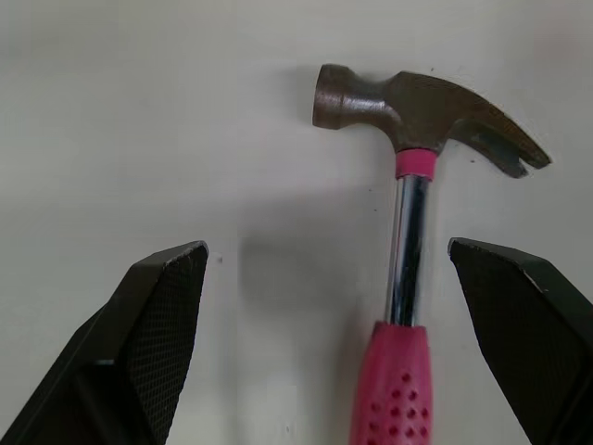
| depth to the surface at <182, 290> | 8.1 cm |
| the surface at <508, 146> / the surface at <173, 267> distance | 11.0 cm |
| the surface at <375, 387> depth from viewpoint | 10.1 cm |
| additional distance the surface at <508, 146> beyond the surface at <173, 267> | 4.2 cm |
| the surface at <282, 400> distance to camera | 10.9 cm |
